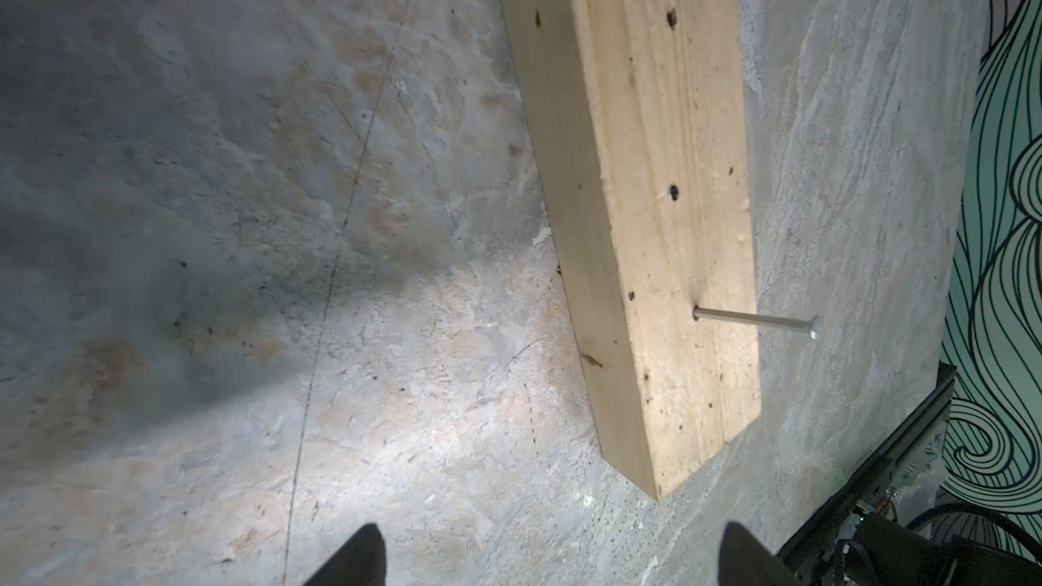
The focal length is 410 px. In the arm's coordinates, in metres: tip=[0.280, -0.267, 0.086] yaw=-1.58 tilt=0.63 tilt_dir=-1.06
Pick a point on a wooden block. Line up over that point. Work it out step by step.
Wooden block: at (637, 187)
Where the gripper would land: (444, 415)
Offset right in the image ≈ 0.057 m
Offset up in the image ≈ 0.080 m
Image right, in the arm's axes = (cos(yaw), sin(yaw)) = (cos(-1.58), sin(-1.58)) = (-0.009, -1.000)
Image up, in the arm's axes = (-sin(yaw), cos(yaw)) = (1.000, -0.009)
Move = offset right × image right + offset up × image up = 0.057 × (-0.009, -1.000) + 0.080 × (1.000, -0.009) = (0.079, -0.058) m
Target = tip + move = (0.280, -0.267) + (0.079, -0.058) = (0.359, -0.325) m
Length of the move = √(0.079² + (-0.058)²) = 0.098 m
Already lined up (within 0.02 m)? 0.098 ≥ 0.02, so no
